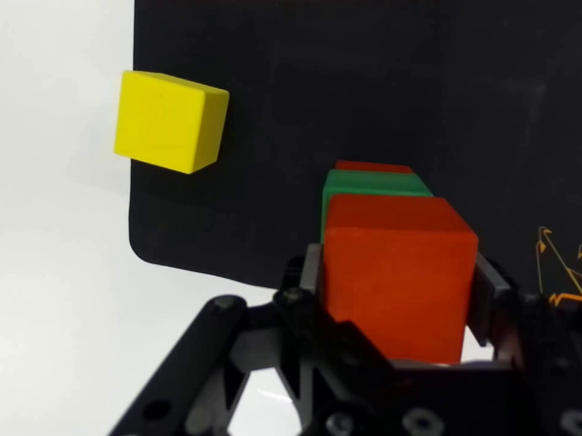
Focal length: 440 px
If a scanner read the photo column by column starting from the right, which would it reach first: the red block at pixel <401, 241> or the yellow block at pixel <171, 108>?
A. the red block
B. the yellow block
A
To help someone find the yellow block at pixel <171, 108>, should I tell them to look left of the green cube at pixel <347, 182> in the image?
A. yes
B. no
A
After mirroring the image left-to-right, which would appear higher, the yellow block at pixel <171, 108> or the green cube at pixel <347, 182>?
A. the yellow block
B. the green cube
A
In a camera coordinate system whose z axis points into the scene, would the yellow block at pixel <171, 108> sit at a higher z than the red block at pixel <401, 241>?
A. no
B. yes
B
If the red block at pixel <401, 241> and the green cube at pixel <347, 182> swapped places, would the red block at pixel <401, 241> end up farther from the camera than it is now?
A. yes
B. no
A
